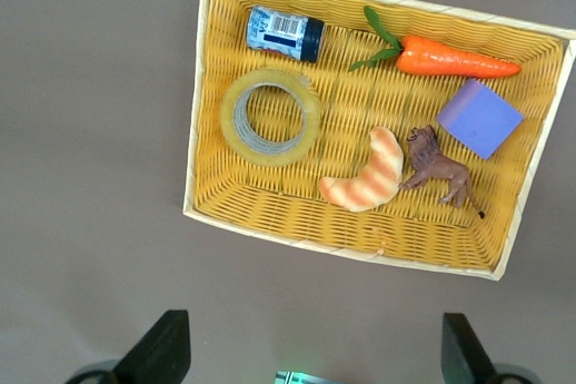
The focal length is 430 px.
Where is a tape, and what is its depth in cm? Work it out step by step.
Position in the image: (262, 153)
Edges: (220, 117), (319, 117)
Apparent span = 319 - 220 = 99 px
Actual span ≈ 11.0 cm
Depth = focal length · actual span / apparent span = 430 · 11.0 / 99 = 47.8 cm
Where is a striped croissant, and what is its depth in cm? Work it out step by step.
Position in the image: (374, 187)
Edges: (339, 205), (399, 147)
Apparent span = √((399 - 339)² + (205 - 147)²) = 83 px
Actual span ≈ 10.0 cm
Depth = focal length · actual span / apparent span = 430 · 10.0 / 83 = 51.8 cm
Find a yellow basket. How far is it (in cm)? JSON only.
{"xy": [272, 204], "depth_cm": 54.2}
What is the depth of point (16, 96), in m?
0.538
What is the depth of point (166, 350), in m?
0.130
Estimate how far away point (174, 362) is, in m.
0.136
